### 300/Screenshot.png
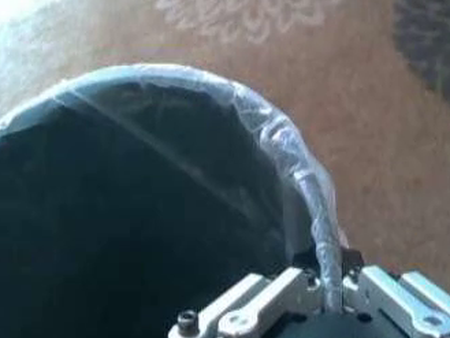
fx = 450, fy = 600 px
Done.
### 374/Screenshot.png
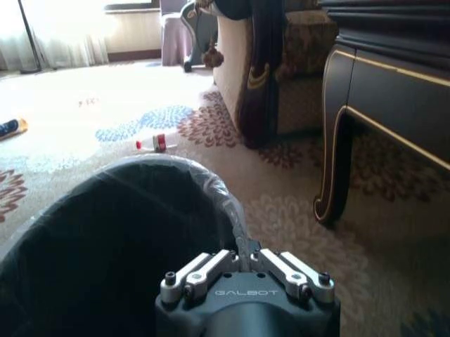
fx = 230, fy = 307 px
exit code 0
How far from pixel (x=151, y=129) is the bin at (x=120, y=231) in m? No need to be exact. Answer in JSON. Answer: {"estimate_m": 1.22}
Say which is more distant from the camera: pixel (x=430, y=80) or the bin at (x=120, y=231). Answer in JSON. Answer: {"estimate": "pixel (x=430, y=80)"}
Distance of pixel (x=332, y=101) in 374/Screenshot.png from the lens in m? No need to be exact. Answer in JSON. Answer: {"estimate_m": 0.63}
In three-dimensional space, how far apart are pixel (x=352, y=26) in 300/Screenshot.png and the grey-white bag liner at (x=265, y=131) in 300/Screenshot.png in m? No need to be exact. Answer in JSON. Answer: {"estimate_m": 0.52}
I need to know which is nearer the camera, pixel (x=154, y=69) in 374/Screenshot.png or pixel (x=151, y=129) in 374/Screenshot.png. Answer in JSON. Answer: {"estimate": "pixel (x=151, y=129) in 374/Screenshot.png"}
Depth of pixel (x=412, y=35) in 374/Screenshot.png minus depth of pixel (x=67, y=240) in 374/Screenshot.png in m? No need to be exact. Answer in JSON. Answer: {"estimate_m": 0.21}
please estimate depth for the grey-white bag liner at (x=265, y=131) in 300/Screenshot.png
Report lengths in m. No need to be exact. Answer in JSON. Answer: {"estimate_m": 0.21}
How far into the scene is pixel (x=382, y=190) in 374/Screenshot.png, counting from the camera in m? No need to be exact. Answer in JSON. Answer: {"estimate_m": 0.87}
